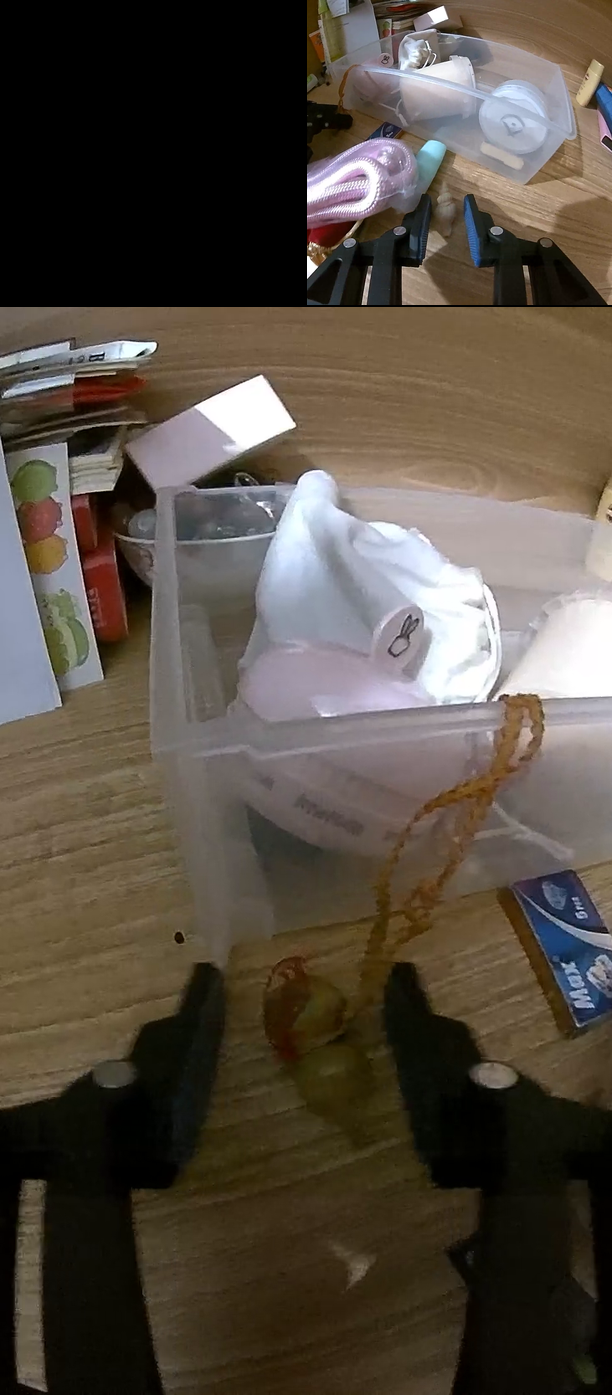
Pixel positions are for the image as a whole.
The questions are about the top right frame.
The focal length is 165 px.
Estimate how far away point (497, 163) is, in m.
0.136
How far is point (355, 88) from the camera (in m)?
0.157
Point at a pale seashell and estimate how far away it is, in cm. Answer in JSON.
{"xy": [446, 212], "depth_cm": 12.3}
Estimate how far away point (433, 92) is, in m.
0.111
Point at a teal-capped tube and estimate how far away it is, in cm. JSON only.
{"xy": [431, 159], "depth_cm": 14.0}
